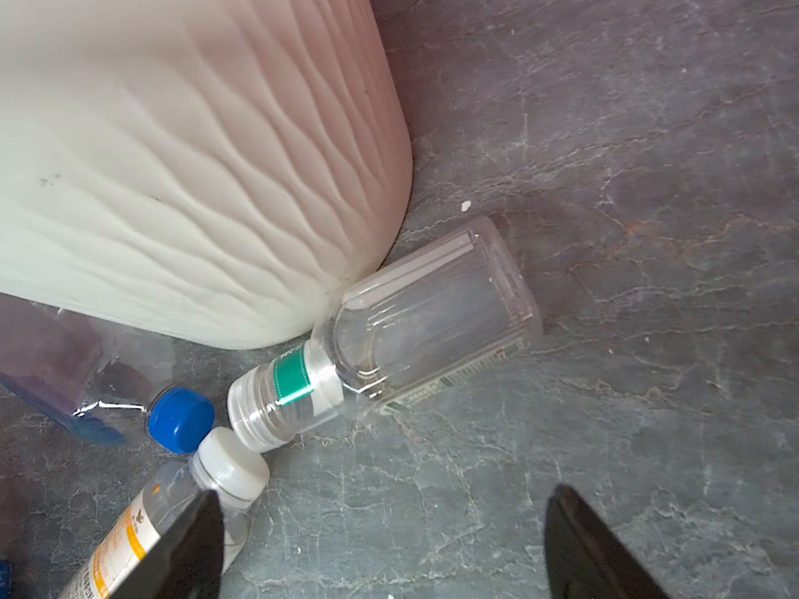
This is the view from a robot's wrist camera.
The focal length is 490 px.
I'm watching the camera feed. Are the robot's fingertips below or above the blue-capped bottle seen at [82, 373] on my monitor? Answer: below
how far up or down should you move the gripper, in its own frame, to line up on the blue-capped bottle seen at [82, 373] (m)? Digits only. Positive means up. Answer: -0.098
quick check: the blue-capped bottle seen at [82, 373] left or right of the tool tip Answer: left
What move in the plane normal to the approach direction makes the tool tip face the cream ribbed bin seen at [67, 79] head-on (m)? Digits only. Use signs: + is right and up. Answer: (-0.072, 0.067)
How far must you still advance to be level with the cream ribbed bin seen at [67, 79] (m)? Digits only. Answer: 0.059
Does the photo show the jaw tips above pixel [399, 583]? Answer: yes
